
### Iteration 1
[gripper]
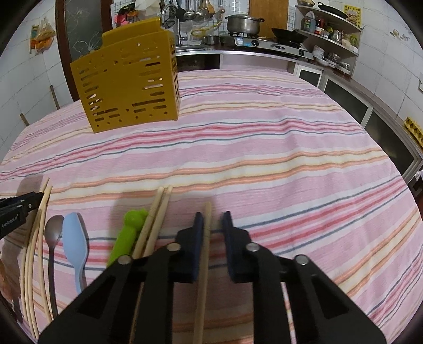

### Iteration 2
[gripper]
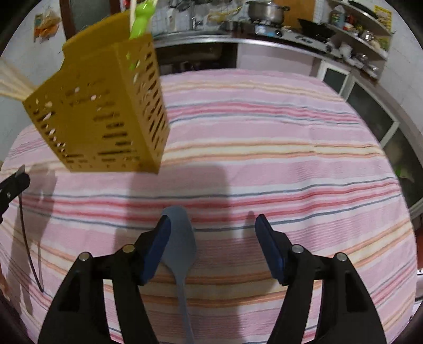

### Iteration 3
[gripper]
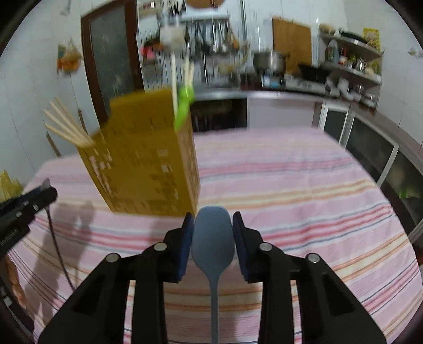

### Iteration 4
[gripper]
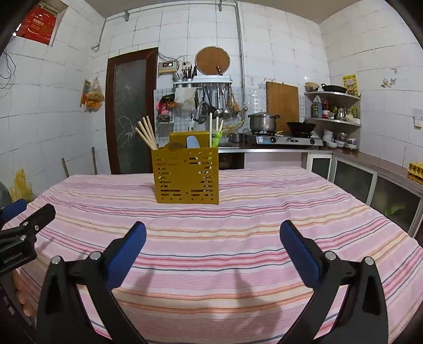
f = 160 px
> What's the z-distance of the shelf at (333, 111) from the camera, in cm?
144.3cm.
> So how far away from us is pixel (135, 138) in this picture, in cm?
164.9cm.
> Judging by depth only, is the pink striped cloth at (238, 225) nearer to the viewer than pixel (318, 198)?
Yes.
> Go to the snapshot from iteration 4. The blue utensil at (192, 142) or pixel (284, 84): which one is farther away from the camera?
Pixel (284, 84).
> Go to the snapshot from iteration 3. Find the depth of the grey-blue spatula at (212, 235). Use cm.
10.2cm.
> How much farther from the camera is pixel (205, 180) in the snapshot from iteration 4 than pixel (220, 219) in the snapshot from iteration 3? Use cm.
25.1cm.
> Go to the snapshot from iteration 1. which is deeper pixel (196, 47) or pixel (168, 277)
Pixel (196, 47).
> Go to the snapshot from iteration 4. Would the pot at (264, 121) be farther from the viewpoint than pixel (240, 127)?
No.
